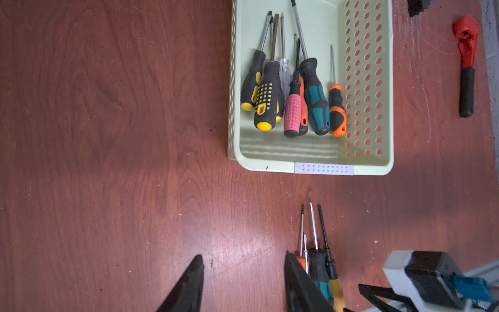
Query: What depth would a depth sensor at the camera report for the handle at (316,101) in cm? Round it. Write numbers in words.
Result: twenty-six centimetres
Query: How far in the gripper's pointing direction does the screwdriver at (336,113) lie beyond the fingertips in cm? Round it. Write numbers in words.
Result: twenty-two centimetres
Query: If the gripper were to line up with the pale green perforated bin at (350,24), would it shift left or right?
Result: right
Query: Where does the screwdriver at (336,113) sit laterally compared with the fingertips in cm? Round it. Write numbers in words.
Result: fourteen centimetres right
